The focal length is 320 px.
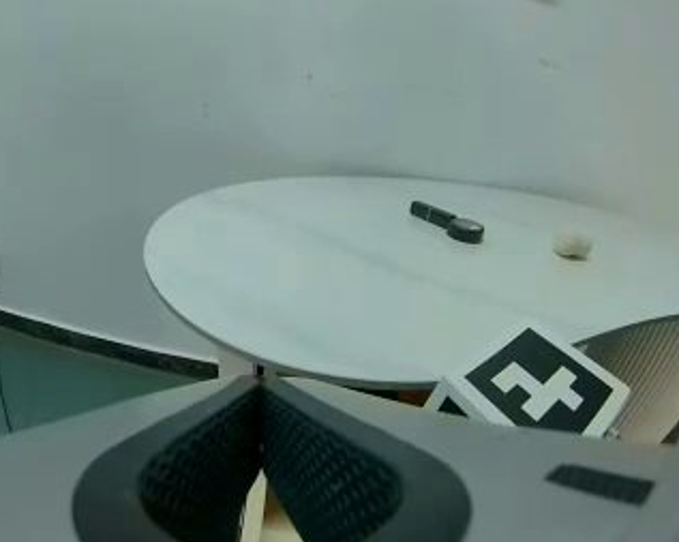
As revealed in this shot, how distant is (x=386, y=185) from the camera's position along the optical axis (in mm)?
691

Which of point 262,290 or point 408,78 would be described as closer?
point 262,290

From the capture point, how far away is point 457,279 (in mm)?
344

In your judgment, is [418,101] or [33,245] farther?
[33,245]

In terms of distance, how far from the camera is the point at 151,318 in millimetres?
942

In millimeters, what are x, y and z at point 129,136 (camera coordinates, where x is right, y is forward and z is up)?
(-535, 673, 346)

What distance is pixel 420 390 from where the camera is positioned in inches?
8.66

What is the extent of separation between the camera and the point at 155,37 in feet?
1.853

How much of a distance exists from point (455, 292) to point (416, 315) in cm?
6.5

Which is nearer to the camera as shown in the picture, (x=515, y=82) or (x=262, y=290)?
(x=262, y=290)

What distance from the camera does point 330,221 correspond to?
0.454 metres

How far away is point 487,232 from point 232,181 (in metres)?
0.575

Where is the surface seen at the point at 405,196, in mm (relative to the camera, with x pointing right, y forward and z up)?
(131, 626, 142)

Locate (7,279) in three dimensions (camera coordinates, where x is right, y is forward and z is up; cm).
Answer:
(-128.7, 87.1, -8.8)

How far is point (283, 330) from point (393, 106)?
0.638m

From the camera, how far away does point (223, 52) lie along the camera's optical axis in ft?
1.981

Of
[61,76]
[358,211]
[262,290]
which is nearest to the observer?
[262,290]

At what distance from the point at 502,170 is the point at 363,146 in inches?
13.97

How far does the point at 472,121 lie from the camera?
0.717m

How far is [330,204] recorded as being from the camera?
20.80 inches

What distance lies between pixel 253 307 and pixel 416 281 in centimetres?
16.3

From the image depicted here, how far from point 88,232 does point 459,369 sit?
1.046 metres

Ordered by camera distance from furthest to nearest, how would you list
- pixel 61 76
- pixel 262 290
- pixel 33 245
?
pixel 33 245 → pixel 61 76 → pixel 262 290
